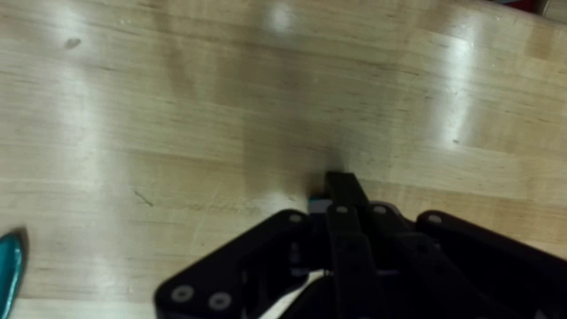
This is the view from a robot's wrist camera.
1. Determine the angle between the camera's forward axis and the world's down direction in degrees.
Roughly 18°.
